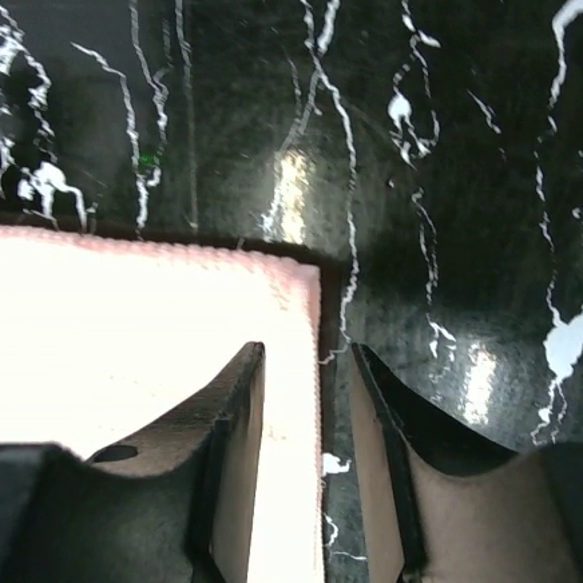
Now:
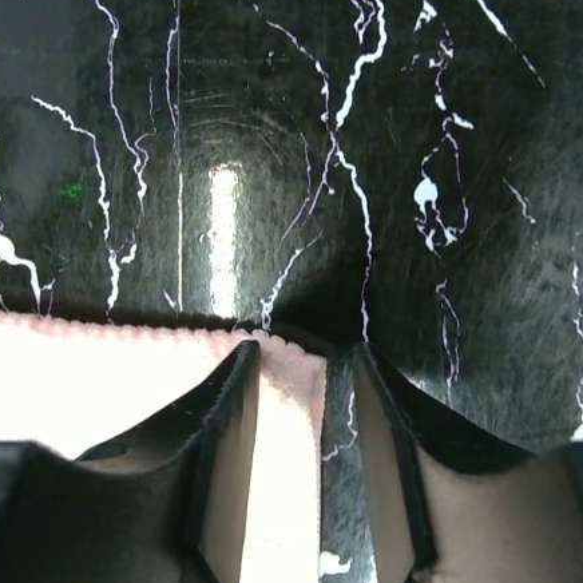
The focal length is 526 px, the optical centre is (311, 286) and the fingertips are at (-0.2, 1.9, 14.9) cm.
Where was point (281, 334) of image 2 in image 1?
[280, 246]
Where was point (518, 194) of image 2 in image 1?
[483, 105]
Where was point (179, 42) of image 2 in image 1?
out of view
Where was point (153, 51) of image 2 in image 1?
out of view
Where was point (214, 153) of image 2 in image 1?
[219, 83]
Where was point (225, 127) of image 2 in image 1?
[227, 59]
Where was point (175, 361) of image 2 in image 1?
[190, 277]
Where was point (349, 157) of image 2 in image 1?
[332, 79]
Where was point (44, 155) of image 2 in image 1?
[86, 95]
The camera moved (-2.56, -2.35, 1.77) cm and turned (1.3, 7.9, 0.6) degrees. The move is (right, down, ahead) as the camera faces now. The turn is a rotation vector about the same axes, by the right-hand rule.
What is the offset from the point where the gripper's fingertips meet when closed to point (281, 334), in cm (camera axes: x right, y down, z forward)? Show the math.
Same point in image 1: (280, 246)
Lens distortion: small
Without the rotation = (280, 246) rotated by (-1.3, -7.9, -0.6) degrees = (206, 258)
Parallax in y = 258 - 334 = -76 px
Pixels from centre = 258 - 286 = -28 px
Depth = (focal length * move down - pixels from centre * move ahead) / parallax = (526 * (-2.35) - (-28) * 1.77) / (-76) = (-1236.1 - (-49.56)) / (-76) = -1186.54 / (-76) = 15.6 cm
Right of the camera = (x - centre x) * depth / focal length = (281 - 311) * 15.6 / 526 = -0.9 cm
Down from the camera = (y - centre y) * depth / focal length = (334 - 286) * 15.6 / 526 = 1.4 cm
From the fingertips = (right, down, depth) - fingertips = (-0.9, 1.4, 15.6) - (-0.2, 1.9, 14.9) = (-0.7, -0.5, 0.7) cm
Would the fingertips close on that exact spot? maybe
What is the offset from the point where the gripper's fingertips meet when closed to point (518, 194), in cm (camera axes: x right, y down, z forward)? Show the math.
Same point in image 1: (483, 105)
Lens distortion: small
Without the rotation = (483, 105) rotated by (-1.3, -7.9, -0.6) degrees = (403, 123)
Parallax in x = 403 - 518 = -115 px
Pixels from centre = 403 - 311 = 92 px
Depth = (focal length * move right - pixels from centre * move ahead) / parallax = (526 * (-2.56) - 92 * 1.77) / (-115) = (-1346.56 - 162.84) / (-115) = -1509.4 / (-115) = 13.1 cm
Right of the camera = (x - centre x) * depth / focal length = (518 - 311) * 13.1 / 526 = 5.2 cm
Down from the camera = (y - centre y) * depth / focal length = (194 - 286) * 13.1 / 526 = -2.3 cm
From the fingertips = (right, down, depth) - fingertips = (5.2, -2.3, 13.1) - (-0.2, 1.9, 14.9) = (5.4, -4.2, -1.8) cm
Would the fingertips close on that exact spot? no
